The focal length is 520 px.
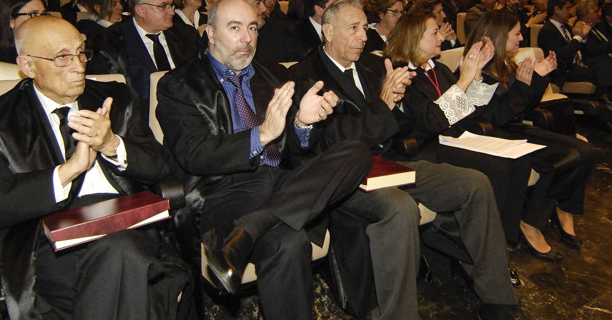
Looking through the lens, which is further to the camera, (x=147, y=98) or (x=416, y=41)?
(x=147, y=98)

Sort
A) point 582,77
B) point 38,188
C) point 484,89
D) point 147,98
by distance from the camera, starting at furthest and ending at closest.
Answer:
point 582,77 > point 147,98 > point 484,89 > point 38,188

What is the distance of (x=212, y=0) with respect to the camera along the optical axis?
5.49 m

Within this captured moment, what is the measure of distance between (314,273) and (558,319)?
1.14m

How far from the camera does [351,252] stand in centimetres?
210

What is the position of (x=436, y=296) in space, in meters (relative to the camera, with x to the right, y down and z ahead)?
(0.63, 0.66, 2.47)

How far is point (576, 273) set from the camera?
2670 mm

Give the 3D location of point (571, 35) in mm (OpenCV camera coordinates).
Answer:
(2854, -1333, 5514)

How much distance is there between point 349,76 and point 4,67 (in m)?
1.59

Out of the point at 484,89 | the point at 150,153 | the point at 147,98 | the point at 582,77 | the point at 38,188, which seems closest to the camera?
the point at 38,188

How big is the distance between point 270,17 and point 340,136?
2.84 m

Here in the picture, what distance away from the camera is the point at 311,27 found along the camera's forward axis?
447cm

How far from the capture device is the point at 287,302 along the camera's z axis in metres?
1.71

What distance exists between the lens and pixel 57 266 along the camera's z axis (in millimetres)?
1650

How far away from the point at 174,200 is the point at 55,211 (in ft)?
1.25

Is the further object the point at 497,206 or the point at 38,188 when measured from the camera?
the point at 497,206

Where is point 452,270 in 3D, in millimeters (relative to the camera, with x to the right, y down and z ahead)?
(757, 568, 2649)

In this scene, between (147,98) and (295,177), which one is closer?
(295,177)

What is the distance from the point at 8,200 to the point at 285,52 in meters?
3.25

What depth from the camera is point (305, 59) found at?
2576 millimetres

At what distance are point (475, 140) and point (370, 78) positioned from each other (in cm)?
66

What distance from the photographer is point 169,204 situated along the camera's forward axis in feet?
5.55

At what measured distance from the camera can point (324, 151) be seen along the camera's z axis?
2.11 meters
